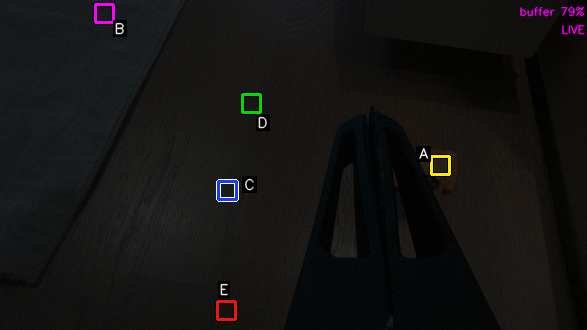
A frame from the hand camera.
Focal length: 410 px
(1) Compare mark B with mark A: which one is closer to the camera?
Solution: mark A
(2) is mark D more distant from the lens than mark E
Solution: Yes
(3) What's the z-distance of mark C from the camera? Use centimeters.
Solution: 81.0
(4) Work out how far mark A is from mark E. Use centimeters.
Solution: 48.2
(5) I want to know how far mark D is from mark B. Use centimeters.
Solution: 47.0
